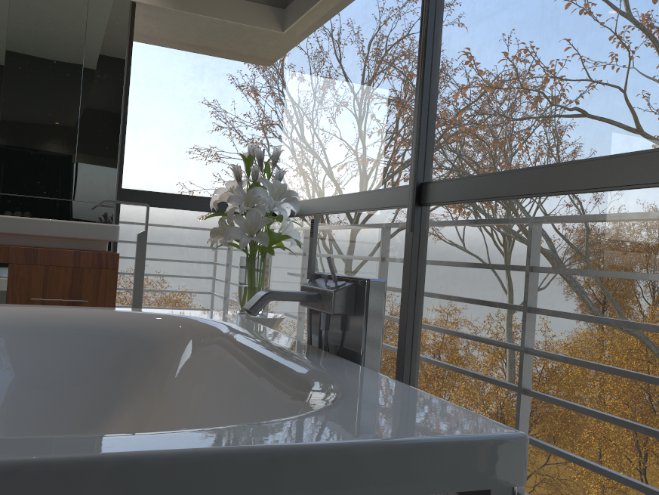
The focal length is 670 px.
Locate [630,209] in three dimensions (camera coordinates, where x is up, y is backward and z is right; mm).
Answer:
(165, -2898, 1320)

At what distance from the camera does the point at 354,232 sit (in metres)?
22.0

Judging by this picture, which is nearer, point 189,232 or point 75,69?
point 75,69

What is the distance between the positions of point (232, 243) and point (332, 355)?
142 cm

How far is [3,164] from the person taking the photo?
3.69 meters

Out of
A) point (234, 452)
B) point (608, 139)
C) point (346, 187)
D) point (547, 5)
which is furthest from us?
point (346, 187)

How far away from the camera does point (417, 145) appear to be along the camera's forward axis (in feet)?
8.62

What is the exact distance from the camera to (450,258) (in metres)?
3.75

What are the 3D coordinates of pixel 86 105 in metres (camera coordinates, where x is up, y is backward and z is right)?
(0.81, -3.86, -1.39)

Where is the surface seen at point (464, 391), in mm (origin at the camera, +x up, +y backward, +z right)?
(-10330, -47693, 9683)

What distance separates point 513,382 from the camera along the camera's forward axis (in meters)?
29.2

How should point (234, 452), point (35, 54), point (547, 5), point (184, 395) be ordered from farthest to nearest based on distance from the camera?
point (35, 54), point (547, 5), point (184, 395), point (234, 452)

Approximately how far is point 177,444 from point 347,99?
185 inches

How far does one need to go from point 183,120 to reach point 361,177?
1474cm

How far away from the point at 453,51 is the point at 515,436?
11.2 ft

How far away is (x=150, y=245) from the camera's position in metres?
6.25

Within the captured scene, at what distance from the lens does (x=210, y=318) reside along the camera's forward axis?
252cm

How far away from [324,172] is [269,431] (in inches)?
183

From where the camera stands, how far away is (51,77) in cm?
378

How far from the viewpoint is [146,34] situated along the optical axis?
9.71 metres

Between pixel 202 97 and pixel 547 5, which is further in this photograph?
pixel 202 97

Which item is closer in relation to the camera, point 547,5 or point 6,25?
point 547,5

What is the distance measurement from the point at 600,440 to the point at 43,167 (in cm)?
3429
